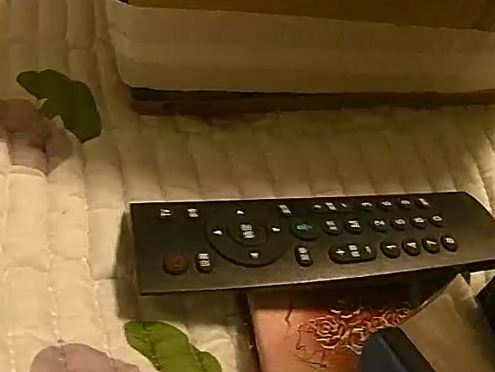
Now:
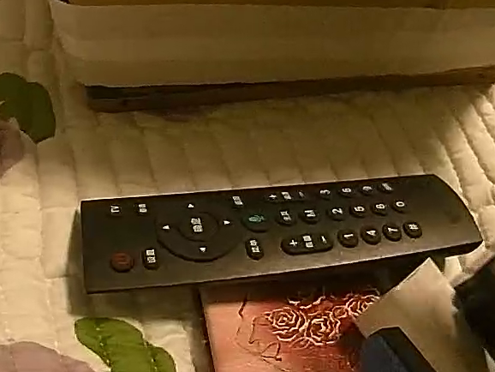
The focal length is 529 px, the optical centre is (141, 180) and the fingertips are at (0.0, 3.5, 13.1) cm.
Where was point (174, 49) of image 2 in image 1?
[225, 55]
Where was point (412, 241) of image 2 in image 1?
[449, 254]
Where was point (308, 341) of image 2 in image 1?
[350, 349]
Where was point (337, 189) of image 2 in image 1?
[378, 202]
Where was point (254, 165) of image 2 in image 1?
[298, 174]
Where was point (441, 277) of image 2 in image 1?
[469, 290]
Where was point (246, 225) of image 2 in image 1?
[294, 233]
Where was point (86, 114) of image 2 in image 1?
[129, 115]
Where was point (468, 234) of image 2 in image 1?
out of view
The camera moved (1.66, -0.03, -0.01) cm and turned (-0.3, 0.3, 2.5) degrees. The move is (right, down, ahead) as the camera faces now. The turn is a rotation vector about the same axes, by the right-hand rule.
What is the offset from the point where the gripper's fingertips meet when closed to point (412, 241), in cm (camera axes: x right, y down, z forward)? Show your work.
Match in image 1: (449, 254)
Lens distortion: too large to triangulate
Estimated depth: about 17.0 cm
Right of the camera: about 9.6 cm
Down from the camera: about 2.2 cm
Offset = (right, down, depth) - fingertips = (9.6, 2.2, 17.0) - (0.0, 3.5, 13.1) = (9.6, -1.3, 3.9) cm
Between the fingers? no
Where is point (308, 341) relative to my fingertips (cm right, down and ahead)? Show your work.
Match in image 1: (350, 349)
Lens distortion: too large to triangulate
Estimated depth: about 16.1 cm
Right of the camera: about 5.5 cm
Down from the camera: about 5.3 cm
Offset = (right, down, depth) - fingertips = (5.5, 5.3, 16.1) - (0.0, 3.5, 13.1) = (5.5, 1.8, 3.0) cm
Between the fingers? no
